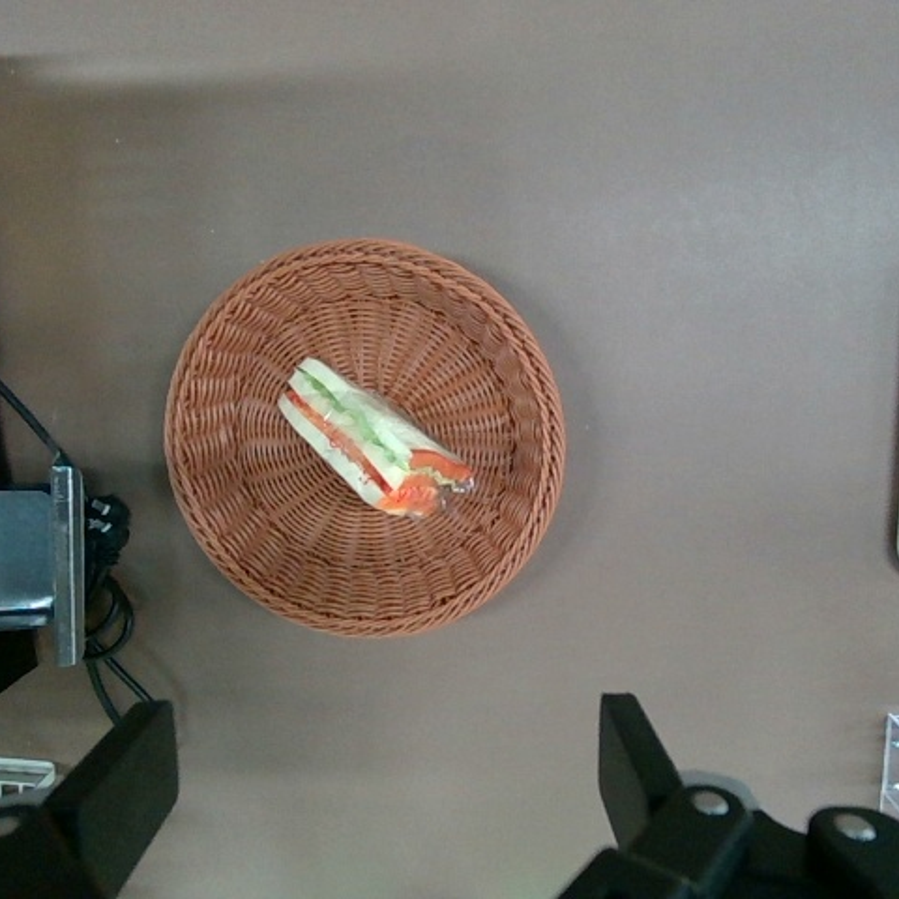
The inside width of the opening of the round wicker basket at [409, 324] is 27.4 centimetres.
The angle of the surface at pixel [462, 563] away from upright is 40°.
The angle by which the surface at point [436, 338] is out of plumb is 86°.
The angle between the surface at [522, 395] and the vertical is 29°.
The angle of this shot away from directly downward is 11°.
